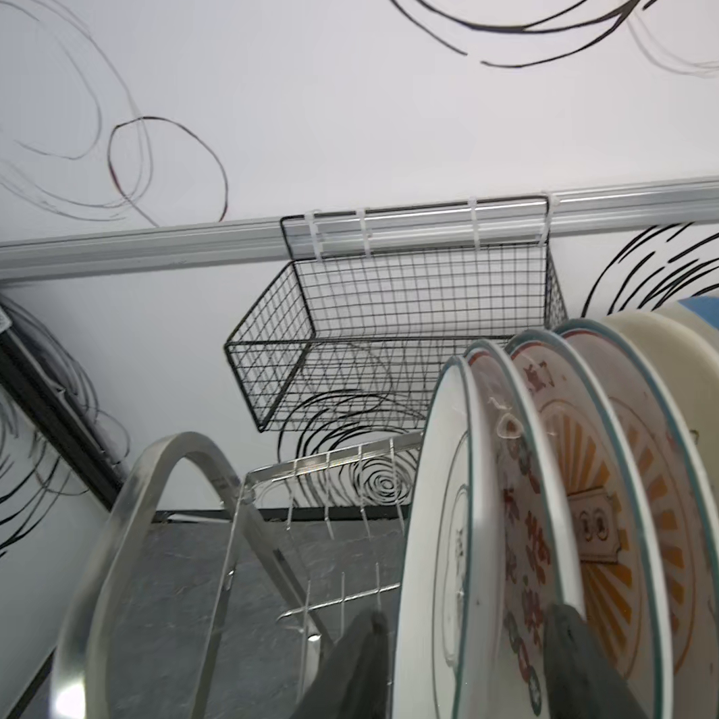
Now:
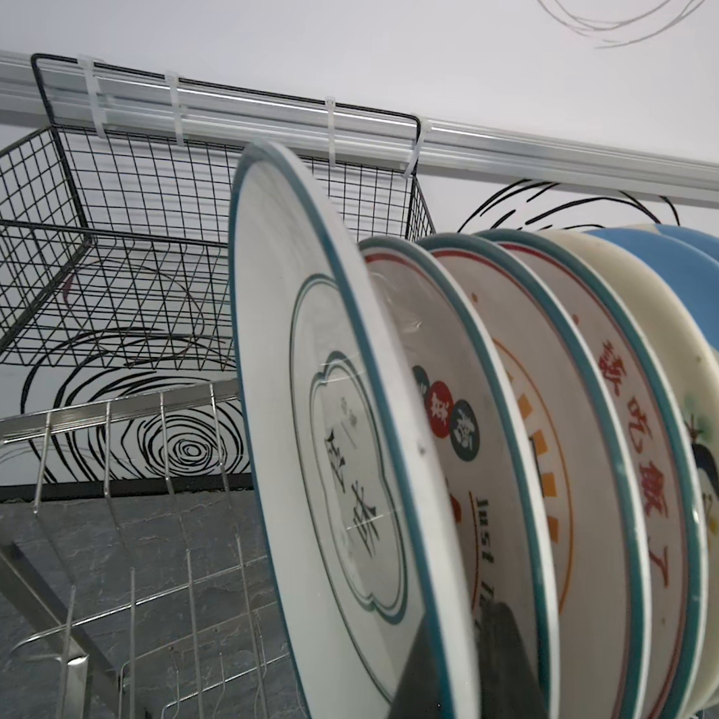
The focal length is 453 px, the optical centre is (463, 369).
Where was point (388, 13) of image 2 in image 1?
[514, 117]
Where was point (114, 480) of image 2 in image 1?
[334, 507]
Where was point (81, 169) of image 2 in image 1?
[308, 286]
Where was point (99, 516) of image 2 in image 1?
[325, 535]
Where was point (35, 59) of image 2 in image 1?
[282, 220]
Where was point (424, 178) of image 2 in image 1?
[559, 241]
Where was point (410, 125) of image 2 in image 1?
[540, 204]
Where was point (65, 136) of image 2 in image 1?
[299, 266]
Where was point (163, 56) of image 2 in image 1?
[355, 195]
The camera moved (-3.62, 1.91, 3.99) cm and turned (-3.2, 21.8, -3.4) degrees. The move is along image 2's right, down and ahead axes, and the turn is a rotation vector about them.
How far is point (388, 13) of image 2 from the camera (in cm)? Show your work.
In image 1: (514, 117)
Lens distortion: small, but non-square pixels can throw off triangulation
Depth ≈ 34.8 cm
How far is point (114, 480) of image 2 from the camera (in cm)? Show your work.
In image 1: (334, 507)
Lens distortion: small, but non-square pixels can throw off triangulation
Depth ≈ 56.8 cm
